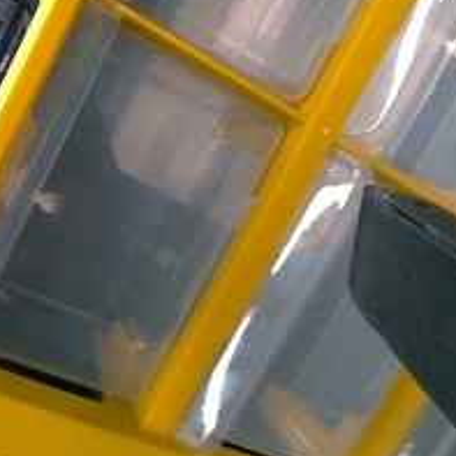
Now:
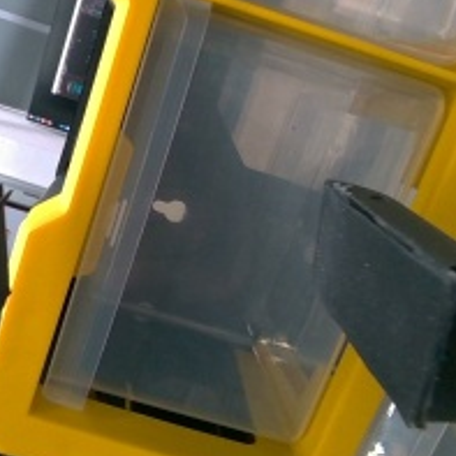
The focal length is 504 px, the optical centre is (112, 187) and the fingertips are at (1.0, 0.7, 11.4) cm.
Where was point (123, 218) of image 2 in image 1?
[19, 186]
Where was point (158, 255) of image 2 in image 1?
[33, 241]
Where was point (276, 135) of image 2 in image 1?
[150, 144]
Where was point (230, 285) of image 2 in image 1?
[93, 275]
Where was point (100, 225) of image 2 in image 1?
out of view
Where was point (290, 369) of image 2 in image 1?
[137, 345]
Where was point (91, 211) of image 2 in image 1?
out of view
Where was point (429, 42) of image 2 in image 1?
[279, 83]
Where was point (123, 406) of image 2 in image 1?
out of view
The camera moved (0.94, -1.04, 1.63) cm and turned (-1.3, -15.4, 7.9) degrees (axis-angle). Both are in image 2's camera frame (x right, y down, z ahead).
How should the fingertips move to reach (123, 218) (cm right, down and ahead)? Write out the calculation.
In image 1: (19, 186)
Lens distortion: small
Corrected for the turn = (19, 186) rotated by (1.3, 15.4, -7.9) degrees = (155, 178)
Shift in y = 178 − 218 = -40 px
Pixels from centre = 178 − 187 = -9 px
Depth = (focal length × move down − pixels from centre × move ahead) ÷ shift = (504 × (-1.04) − (-9) × 1.63) ÷ (-40) = (-524.16 − (-14.67)) ÷ (-40) = -509.49 ÷ (-40) = 12.7 cm
Right of the camera = (x − centre x) × depth ÷ focal length = (123 − 112) × 12.7 ÷ 504 = 0.3 cm
Down from the camera = (y − centre y) × depth ÷ focal length = (218 − 187) × 12.7 ÷ 504 = 0.8 cm
From the fingertips = (right, down, depth) − fingertips = (0.3, 0.8, 12.7) − (1.0, 0.7, 11.4) = (-0.7, 0.1, 1.3) cm
Between the fingers? maybe
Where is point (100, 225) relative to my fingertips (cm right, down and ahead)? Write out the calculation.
In image 1: out of view, so can't triangulate
Depth by eye ≈ 12.9 cm
Right of the camera = (x − centre x) × depth ÷ focal length = (100 − 112) × 12.9 ÷ 504 = -0.3 cm
Down from the camera = (y − centre y) × depth ÷ focal length = (225 − 187) × 12.9 ÷ 504 = 1.0 cm
From the fingertips = (right, down, depth) − fingertips = (-0.3, 1.0, 12.9) − (1.0, 0.7, 11.4) = (-1.3, 0.3, 1.5) cm
Between the fingers? maybe
